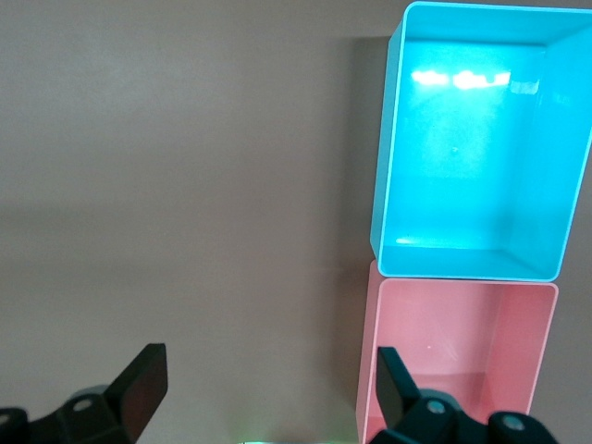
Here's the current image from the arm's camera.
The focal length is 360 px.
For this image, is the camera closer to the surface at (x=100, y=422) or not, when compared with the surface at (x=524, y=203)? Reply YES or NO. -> YES.
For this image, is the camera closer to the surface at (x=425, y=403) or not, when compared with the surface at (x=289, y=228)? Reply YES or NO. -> YES.
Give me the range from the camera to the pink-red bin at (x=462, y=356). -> 60.8 cm.
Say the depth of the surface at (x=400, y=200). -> 54.2 cm.
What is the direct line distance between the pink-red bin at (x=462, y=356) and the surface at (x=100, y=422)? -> 63.5 cm.
